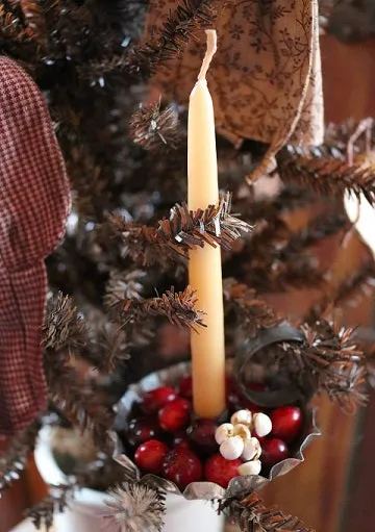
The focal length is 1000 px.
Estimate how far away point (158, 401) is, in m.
0.540
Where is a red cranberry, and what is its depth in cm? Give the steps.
Pixel: (181, 467)
Edge pixels: (166, 457), (200, 478)
Apparent span = √((200 − 166)² + (478 − 457)²) = 40 px
True span ≈ 1.9 cm
Distance = focal length × true span ÷ apparent span = 1000 × 1.9 ÷ 40 = 47.5 cm
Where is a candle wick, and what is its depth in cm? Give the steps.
Pixel: (208, 53)
Edge pixels: (201, 80), (214, 29)
Apparent span = √((214 − 201)² + (80 − 29)²) = 53 px
True span ≈ 2.4 cm
Distance = focal length × true span ÷ apparent span = 1000 × 2.4 ÷ 53 = 45.3 cm
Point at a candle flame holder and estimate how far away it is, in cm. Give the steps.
Pixel: (203, 485)
Edge pixels: (116, 421), (293, 469)
Apparent span = √((293 − 116)² + (469 − 421)²) = 183 px
True span ≈ 8.9 cm
Distance = focal length × true span ÷ apparent span = 1000 × 8.9 ÷ 183 = 48.6 cm
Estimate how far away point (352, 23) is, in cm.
70.3
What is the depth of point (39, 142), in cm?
47.0
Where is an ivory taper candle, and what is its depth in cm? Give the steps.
Pixel: (206, 255)
Edge pixels: (206, 33), (209, 414)
Apparent span = √((209 − 206)² + (414 − 33)²) = 381 px
True span ≈ 18.4 cm
Distance = focal length × true span ÷ apparent span = 1000 × 18.4 ÷ 381 = 48.3 cm
